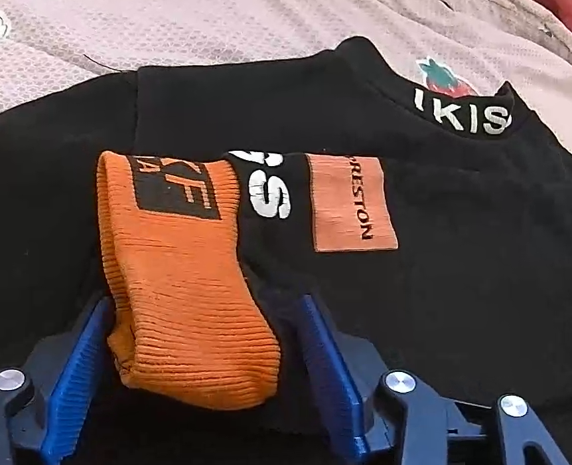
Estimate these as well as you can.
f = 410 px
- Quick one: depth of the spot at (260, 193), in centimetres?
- 15cm
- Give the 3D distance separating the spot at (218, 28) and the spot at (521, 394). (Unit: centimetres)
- 24cm
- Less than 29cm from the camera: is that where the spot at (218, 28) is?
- yes
